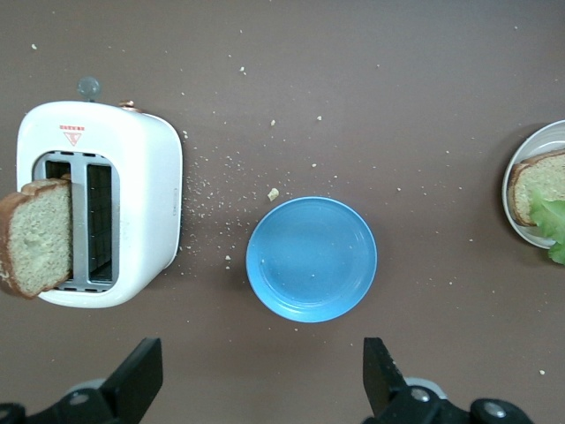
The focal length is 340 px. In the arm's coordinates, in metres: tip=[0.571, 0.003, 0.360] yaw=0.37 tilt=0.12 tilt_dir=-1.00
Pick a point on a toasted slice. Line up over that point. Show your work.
Toasted slice: at (36, 221)
Spot straight below the gripper: (272, 211)
Error right in the image ~ -0.219 m
Error up in the image ~ 0.030 m, ignoring height (the point only appears below the landing spot because of the viewpoint)
Image right, in the arm's axes = (cos(yaw), sin(yaw)) = (cos(0.37), sin(0.37)) = (0.932, 0.362)
Image up, in the arm's axes = (-sin(yaw), cos(yaw)) = (-0.362, 0.932)
Move = error right * image right + error up * image up = -0.219 * (0.932, 0.362) + 0.030 * (-0.362, 0.932) = (-0.215, -0.051) m
Target = tip + move = (0.571, 0.003) + (-0.215, -0.051) = (0.356, -0.048) m
Length of the move = sqrt((-0.215)**2 + (-0.051)**2) = 0.221 m
Lined up before moving (within 0.02 m)? 0.221 >= 0.02, so no
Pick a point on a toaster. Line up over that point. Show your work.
Toaster: at (120, 154)
Spot straight below the gripper: (272, 211)
Error right in the image ~ -0.151 m
Error up in the image ~ 0.090 m
Image right, in the arm's axes = (cos(yaw), sin(yaw)) = (cos(0.37), sin(0.37)) = (0.932, 0.362)
Image up, in the arm's axes = (-sin(yaw), cos(yaw)) = (-0.362, 0.932)
Move = error right * image right + error up * image up = -0.151 * (0.932, 0.362) + 0.090 * (-0.362, 0.932) = (-0.173, 0.029) m
Target = tip + move = (0.571, 0.003) + (-0.173, 0.029) = (0.398, 0.032) m
Length of the move = sqrt((-0.173)**2 + 0.029**2) = 0.175 m
Lined up before moving (within 0.02 m)? 0.175 >= 0.02, so no
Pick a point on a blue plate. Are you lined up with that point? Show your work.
Blue plate: at (311, 260)
Spot straight below the gripper: (272, 211)
Error right in the image ~ 0.056 m
Error up in the image ~ -0.082 m
Image right, in the arm's axes = (cos(yaw), sin(yaw)) = (cos(0.37), sin(0.37)) = (0.932, 0.362)
Image up, in the arm's axes = (-sin(yaw), cos(yaw)) = (-0.362, 0.932)
Move = error right * image right + error up * image up = 0.056 * (0.932, 0.362) + (-0.082) * (-0.362, 0.932) = (0.082, -0.056) m
Target = tip + move = (0.571, 0.003) + (0.082, -0.056) = (0.653, -0.053) m
Length of the move = sqrt(0.082**2 + (-0.056)**2) = 0.099 m
Lined up (within 0.02 m)? 0.099 >= 0.02, so no
